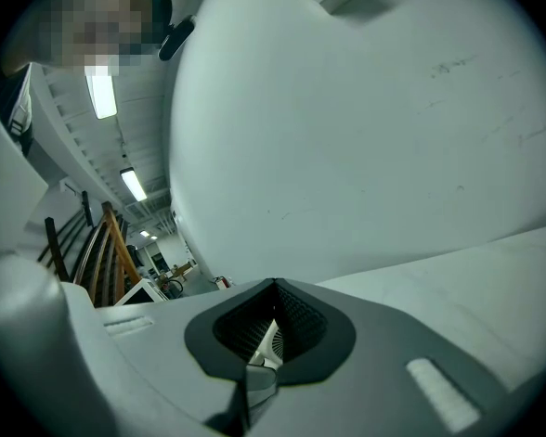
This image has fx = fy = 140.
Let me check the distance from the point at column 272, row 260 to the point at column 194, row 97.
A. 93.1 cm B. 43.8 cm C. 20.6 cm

A

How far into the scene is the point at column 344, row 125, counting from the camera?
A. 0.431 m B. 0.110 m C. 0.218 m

C

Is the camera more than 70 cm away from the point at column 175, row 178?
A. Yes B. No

A

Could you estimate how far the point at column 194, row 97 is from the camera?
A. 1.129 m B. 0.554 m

B

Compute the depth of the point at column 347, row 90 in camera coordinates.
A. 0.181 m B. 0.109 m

A

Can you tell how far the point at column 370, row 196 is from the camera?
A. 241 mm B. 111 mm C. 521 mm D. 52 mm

A

